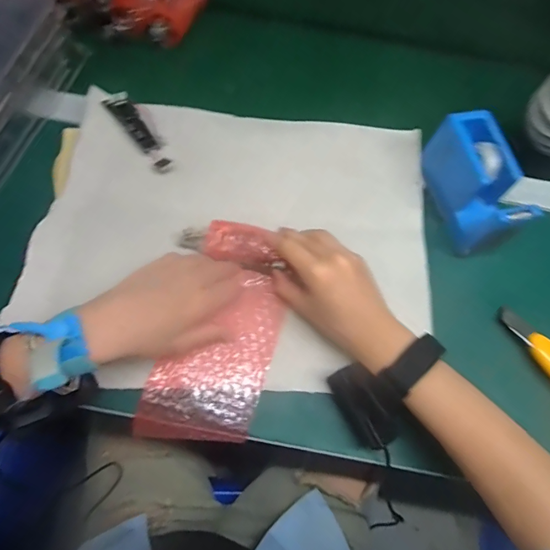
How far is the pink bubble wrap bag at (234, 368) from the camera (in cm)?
37.5
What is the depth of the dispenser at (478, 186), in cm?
41.7
